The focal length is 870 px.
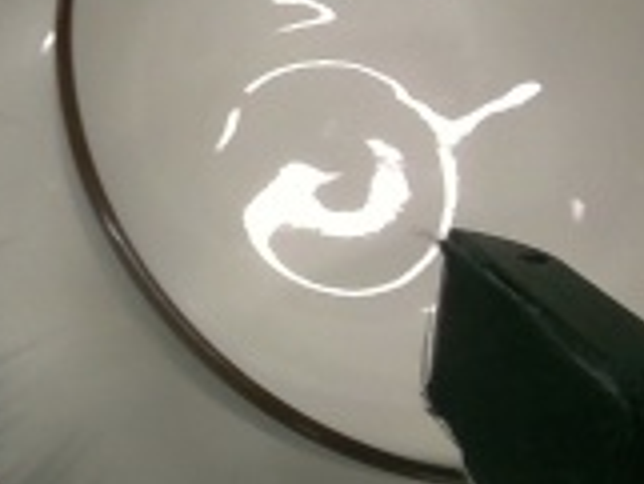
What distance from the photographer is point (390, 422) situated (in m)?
0.176

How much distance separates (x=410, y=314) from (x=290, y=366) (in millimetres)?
28

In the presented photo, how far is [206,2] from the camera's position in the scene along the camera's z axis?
0.595 ft

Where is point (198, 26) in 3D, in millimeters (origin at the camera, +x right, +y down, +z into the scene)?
(-26, -45, 181)

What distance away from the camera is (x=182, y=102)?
0.178m

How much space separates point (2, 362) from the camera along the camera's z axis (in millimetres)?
146

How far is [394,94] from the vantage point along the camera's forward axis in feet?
0.645

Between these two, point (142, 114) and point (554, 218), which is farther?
point (554, 218)

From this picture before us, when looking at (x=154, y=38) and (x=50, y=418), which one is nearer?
(x=50, y=418)

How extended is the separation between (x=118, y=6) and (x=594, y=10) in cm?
10.1

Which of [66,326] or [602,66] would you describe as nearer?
[66,326]

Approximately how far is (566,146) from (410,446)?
75mm

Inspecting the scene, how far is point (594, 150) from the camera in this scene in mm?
203

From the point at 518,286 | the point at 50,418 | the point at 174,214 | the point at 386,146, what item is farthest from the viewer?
the point at 386,146

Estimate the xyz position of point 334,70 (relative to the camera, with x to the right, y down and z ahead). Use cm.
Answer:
(0.2, -3.7, 19.2)

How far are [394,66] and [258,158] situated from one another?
0.126 feet

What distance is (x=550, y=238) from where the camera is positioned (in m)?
0.199

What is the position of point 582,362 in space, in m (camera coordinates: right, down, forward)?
(0.022, 0.011, 0.083)

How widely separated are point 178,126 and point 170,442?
2.51 inches

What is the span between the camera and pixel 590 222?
0.200 m

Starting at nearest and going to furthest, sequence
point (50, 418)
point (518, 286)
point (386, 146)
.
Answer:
point (518, 286) → point (50, 418) → point (386, 146)

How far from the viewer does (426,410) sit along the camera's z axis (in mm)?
180
